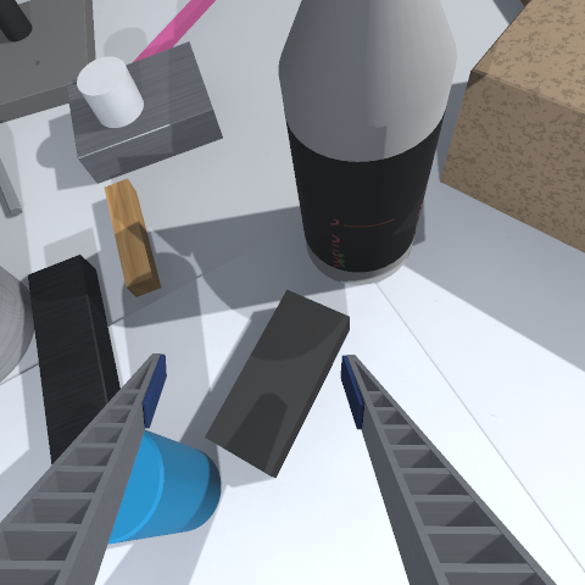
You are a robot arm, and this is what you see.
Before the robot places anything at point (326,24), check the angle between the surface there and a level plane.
about 65 degrees
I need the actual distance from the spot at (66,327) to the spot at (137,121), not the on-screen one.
about 5.2 inches
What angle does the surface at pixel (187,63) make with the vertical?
about 90 degrees
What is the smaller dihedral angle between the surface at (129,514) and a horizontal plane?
about 0 degrees
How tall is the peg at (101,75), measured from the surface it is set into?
about 1.0 inches
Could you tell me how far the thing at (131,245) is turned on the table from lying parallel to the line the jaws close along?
about 72 degrees
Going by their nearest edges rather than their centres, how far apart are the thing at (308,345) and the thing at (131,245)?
about 2.8 inches
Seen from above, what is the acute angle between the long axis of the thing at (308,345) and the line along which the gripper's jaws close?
about 61 degrees
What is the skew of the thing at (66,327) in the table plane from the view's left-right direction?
about 70 degrees
